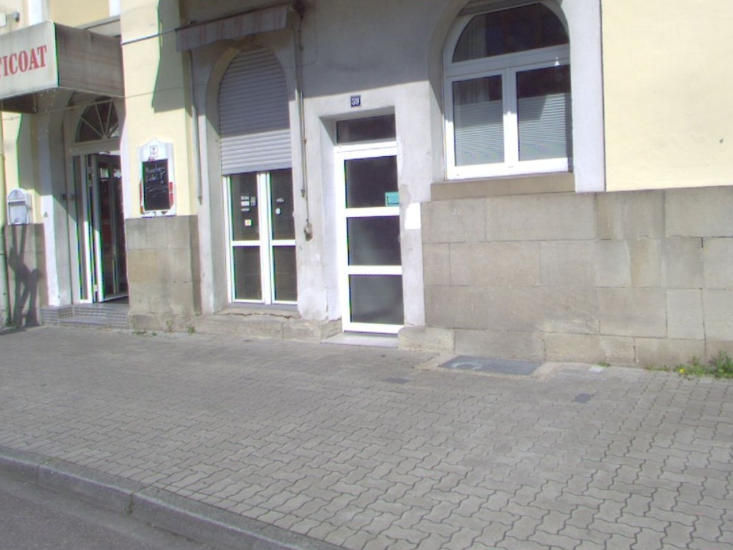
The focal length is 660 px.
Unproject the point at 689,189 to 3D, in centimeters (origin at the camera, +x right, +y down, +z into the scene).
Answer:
(274, -70, 542)

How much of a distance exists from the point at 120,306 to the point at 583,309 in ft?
22.3

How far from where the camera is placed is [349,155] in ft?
25.4

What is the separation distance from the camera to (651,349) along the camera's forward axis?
5.64 m

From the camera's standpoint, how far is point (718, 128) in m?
5.25

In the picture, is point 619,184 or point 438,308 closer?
point 619,184

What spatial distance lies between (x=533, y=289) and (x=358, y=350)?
6.58ft

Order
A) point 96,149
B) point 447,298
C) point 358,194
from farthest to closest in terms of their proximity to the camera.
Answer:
point 96,149
point 358,194
point 447,298

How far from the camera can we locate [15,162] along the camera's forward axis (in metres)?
10.7

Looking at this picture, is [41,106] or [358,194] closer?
[358,194]

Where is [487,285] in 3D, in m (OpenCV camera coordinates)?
(1.18, 0.09, 6.43)

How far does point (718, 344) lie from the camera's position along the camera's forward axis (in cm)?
532

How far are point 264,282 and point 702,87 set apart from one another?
5.49m

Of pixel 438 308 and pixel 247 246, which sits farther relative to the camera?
pixel 247 246

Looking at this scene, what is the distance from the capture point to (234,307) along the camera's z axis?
348 inches

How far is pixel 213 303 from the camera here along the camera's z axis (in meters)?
8.74

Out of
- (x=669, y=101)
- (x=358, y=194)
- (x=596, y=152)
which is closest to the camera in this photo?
(x=669, y=101)

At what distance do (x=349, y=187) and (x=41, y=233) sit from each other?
17.8ft

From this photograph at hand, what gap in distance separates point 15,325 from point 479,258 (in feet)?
25.7

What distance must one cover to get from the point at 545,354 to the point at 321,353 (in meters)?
2.33

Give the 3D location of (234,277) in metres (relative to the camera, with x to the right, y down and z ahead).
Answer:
(-1.70, 0.02, 8.82)

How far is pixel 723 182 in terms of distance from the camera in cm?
529

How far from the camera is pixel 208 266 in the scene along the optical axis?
8735mm
